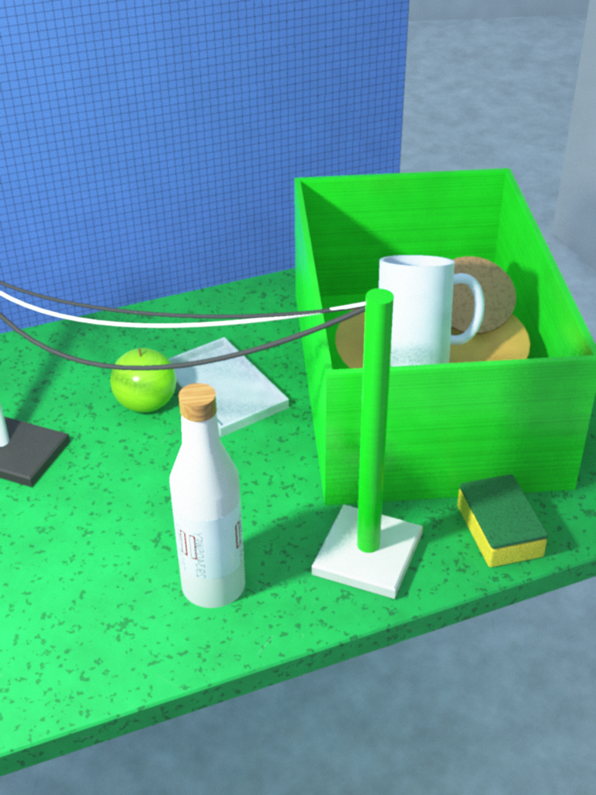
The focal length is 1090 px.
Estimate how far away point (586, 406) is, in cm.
106.0
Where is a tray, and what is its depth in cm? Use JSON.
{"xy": [231, 386], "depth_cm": 126.4}
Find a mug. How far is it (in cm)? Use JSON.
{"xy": [425, 307], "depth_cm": 108.4}
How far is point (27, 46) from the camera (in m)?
1.36
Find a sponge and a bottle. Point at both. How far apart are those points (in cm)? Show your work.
Sponge: pixel (501, 520), depth: about 105.5 cm
Bottle: pixel (206, 505), depth: about 93.1 cm
Difference in the image plane: about 27.5 cm
Depth difference = 105.5 - 93.1 = 12.4 cm
Total distance = sqrt(difference in the image plane^2 + depth difference^2) = sqrt(27.5^2 + 12.4^2) = 30.2 cm
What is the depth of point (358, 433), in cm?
105.9
